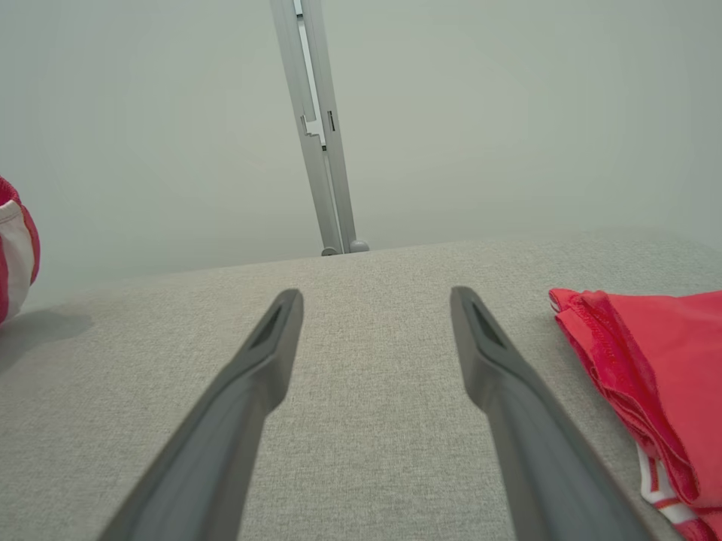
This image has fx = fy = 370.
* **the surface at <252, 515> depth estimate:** 7.8 inches
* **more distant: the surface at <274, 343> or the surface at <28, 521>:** the surface at <28, 521>
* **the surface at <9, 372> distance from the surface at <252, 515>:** 11.8 inches
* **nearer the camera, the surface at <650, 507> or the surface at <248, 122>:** the surface at <650, 507>
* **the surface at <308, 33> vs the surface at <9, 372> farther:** the surface at <308, 33>
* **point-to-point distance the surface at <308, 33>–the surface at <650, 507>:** 26.1 inches
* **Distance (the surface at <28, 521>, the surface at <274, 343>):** 9.7 inches
